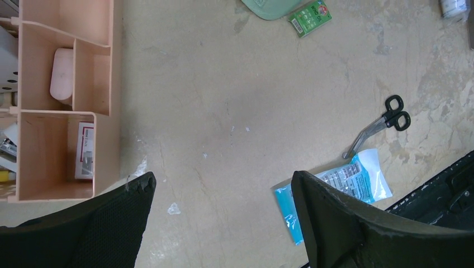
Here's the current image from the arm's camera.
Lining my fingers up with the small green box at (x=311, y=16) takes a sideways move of 11.2 cm to the right.
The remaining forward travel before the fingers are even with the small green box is 28.4 cm.
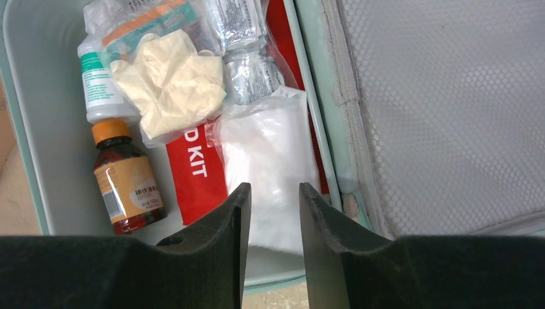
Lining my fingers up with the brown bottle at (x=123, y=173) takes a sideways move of 12.7 cm to the left.
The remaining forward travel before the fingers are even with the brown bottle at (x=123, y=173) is 5.4 cm.
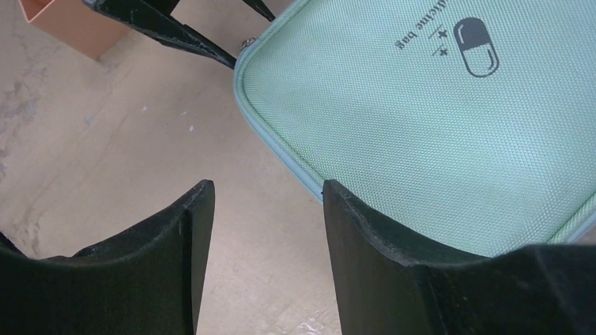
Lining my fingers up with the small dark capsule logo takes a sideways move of 12.2 cm to the right.
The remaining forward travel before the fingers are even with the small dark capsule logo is 10.2 cm.
